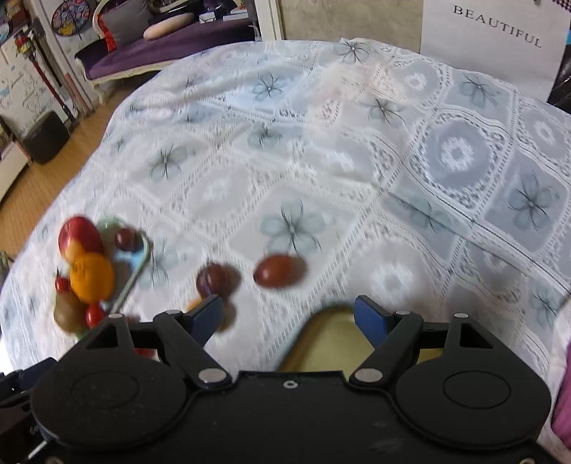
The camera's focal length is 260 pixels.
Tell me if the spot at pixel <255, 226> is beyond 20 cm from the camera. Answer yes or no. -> yes
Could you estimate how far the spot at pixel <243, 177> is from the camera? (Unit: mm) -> 359 mm
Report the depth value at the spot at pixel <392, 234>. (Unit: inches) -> 11 in
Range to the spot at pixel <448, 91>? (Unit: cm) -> 32 cm
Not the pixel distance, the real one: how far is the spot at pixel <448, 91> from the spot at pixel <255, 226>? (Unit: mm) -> 353 mm
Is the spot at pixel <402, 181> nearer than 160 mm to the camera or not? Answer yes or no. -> no
